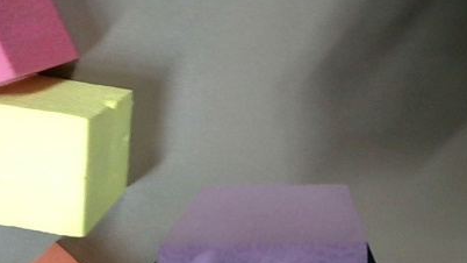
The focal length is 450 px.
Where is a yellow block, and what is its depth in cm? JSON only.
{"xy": [44, 140], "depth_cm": 20.7}
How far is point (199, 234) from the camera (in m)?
0.126
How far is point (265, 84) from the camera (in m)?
0.260
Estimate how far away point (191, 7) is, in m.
0.250
